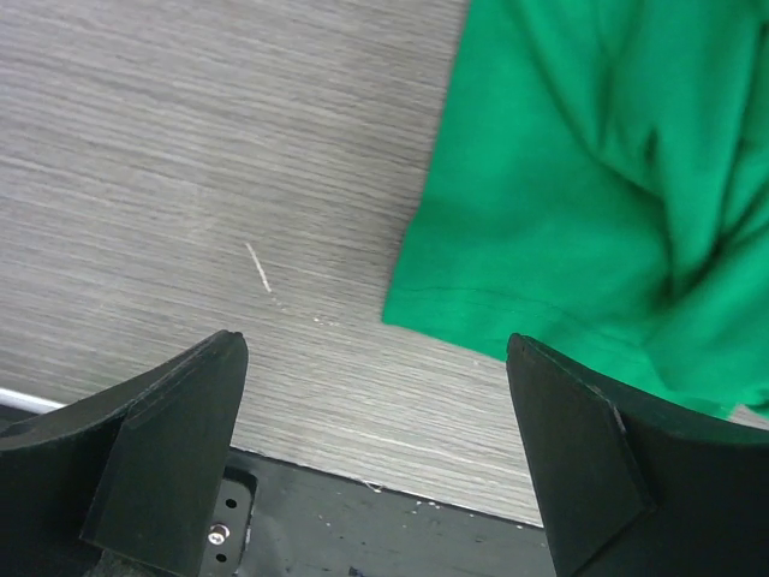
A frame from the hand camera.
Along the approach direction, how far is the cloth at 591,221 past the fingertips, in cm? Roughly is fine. 6
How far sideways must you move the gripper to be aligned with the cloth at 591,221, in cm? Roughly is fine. right by 9
